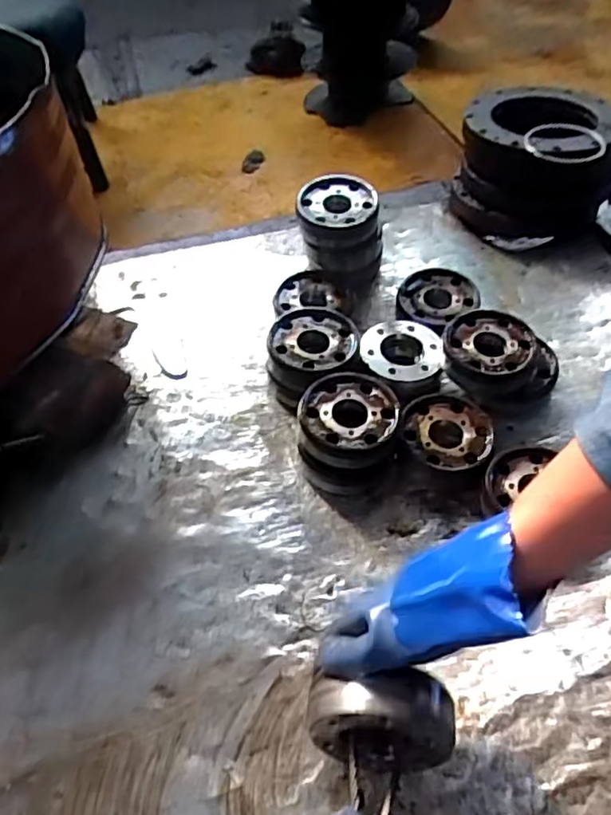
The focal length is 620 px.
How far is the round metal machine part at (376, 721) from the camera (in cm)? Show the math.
Edge pixels: (306, 720), (455, 720)
Physical size ~ 12.5 cm
Apparent size = 455 - 306 = 149 px
Distance from the camera = focal length * physical size / apparent size = 620 * 12.5 / 149 = 52.0 cm
